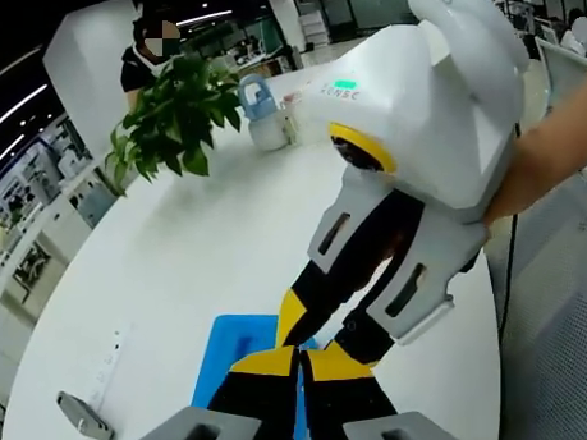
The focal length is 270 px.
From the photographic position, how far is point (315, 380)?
0.080 metres

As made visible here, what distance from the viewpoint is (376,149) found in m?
0.077

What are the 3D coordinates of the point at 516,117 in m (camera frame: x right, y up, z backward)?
(0.070, 0.032, -0.059)

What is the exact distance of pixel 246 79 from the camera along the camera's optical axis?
586 mm

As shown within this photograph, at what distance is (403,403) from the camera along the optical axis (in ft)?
0.696

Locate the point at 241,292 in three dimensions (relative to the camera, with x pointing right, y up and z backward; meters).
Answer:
(-0.080, -0.110, -0.396)

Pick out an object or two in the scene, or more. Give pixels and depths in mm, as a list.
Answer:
- potted plant (174, 115): 477 mm

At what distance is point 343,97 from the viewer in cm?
7.4

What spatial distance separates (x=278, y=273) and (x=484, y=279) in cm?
29.0

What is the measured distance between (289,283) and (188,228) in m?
0.309

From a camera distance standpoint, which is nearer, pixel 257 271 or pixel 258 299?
pixel 258 299

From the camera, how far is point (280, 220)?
1.587ft

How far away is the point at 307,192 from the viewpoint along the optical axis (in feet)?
1.689

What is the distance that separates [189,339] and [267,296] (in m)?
0.142

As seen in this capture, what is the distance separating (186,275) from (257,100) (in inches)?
17.24

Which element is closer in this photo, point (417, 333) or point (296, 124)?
point (417, 333)

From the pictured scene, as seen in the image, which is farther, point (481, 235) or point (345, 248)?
point (345, 248)

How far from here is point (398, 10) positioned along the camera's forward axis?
385.0cm
